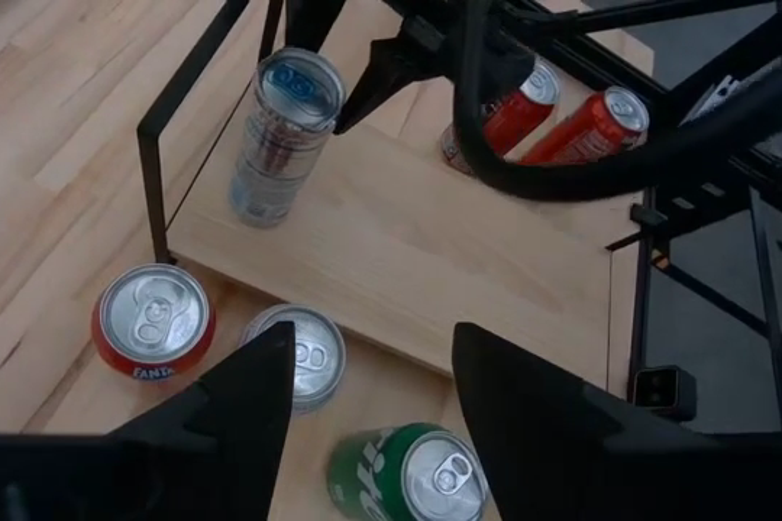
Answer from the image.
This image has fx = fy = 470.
Distance, the red can at 520,113 to the red canned beverage at 152,320 (meters)?
=> Around 0.369 metres
Distance from camera: which is greater, the red can at 520,113 or the red canned beverage at 152,320?
=> The red can
width of the silver can at 291,120 (meters)?
=> Around 0.048 metres
